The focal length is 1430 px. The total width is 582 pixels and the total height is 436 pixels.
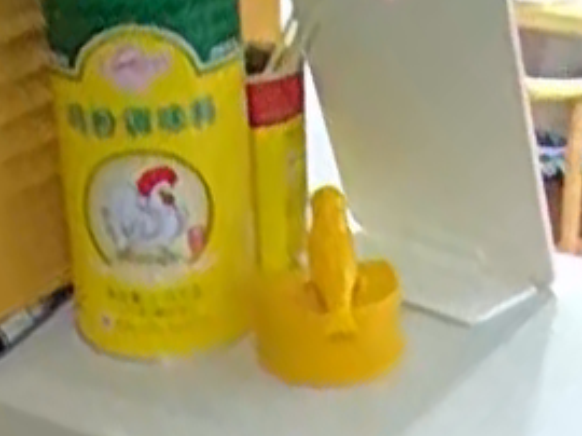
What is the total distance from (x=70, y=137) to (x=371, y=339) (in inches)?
7.25

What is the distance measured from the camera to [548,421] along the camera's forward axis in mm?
819

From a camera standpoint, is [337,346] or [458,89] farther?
[458,89]

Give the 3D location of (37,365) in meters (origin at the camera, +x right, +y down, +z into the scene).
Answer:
(-0.136, 0.079, 0.758)

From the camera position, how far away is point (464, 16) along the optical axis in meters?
0.75

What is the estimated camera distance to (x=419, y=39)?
782mm

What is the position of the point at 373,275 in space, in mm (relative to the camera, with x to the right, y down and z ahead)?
(42, 29, 734)

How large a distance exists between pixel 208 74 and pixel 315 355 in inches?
5.81

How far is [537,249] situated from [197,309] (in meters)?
0.19

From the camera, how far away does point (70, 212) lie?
0.77m

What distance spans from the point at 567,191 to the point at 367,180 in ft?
5.41

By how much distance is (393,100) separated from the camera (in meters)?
0.81

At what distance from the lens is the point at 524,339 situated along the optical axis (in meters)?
0.79

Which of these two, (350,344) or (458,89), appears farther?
(458,89)

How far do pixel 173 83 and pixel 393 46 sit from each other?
0.449ft

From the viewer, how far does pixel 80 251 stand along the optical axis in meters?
0.77

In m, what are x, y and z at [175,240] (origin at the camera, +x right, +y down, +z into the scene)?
(-0.059, 0.011, 0.727)

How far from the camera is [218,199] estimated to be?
731mm

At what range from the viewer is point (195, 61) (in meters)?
0.70

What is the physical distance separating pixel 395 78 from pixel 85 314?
0.702 feet

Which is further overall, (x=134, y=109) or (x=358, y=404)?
(x=358, y=404)
